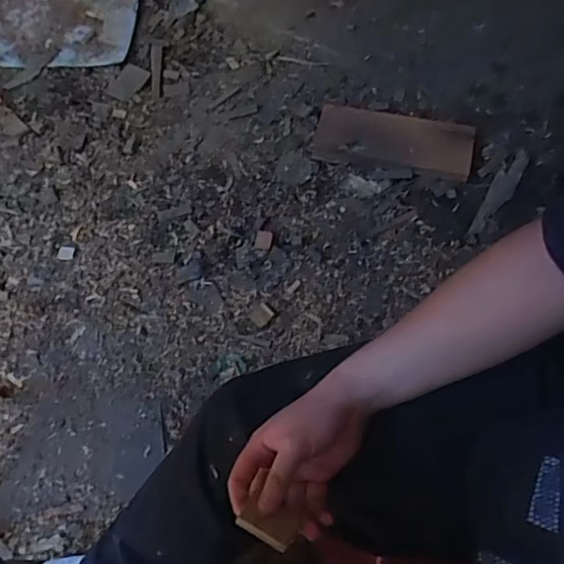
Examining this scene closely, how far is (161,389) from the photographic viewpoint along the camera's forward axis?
111.5cm

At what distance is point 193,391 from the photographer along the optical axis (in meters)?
1.120

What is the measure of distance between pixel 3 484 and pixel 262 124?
3.110ft

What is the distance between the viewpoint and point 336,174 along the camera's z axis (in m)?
1.311

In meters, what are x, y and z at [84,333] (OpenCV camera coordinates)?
(-0.407, 0.107, 1.179)

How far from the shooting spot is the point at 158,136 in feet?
4.720

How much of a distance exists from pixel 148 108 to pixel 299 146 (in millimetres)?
431

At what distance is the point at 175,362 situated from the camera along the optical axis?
1.146 metres

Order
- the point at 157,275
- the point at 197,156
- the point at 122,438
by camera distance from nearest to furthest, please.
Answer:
the point at 122,438
the point at 157,275
the point at 197,156

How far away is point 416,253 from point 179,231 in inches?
20.58

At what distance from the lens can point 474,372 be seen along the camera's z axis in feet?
1.654

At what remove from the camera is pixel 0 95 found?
1.527 metres

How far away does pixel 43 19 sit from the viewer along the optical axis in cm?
167.4

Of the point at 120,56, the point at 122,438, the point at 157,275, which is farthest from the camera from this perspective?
the point at 120,56

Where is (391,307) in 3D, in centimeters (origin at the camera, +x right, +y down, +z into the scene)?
(21.8, 5.0, 114.3)

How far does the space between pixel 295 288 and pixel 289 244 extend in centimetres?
10.6

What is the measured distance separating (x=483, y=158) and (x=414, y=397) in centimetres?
92.6

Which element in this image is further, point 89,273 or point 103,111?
point 103,111

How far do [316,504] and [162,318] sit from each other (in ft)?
2.438

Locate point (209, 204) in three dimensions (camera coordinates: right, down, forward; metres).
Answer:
(-0.168, -0.179, 1.319)

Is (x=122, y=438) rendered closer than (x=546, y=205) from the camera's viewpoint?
Yes

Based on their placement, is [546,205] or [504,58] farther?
[504,58]

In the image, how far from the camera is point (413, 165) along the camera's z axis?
4.238ft
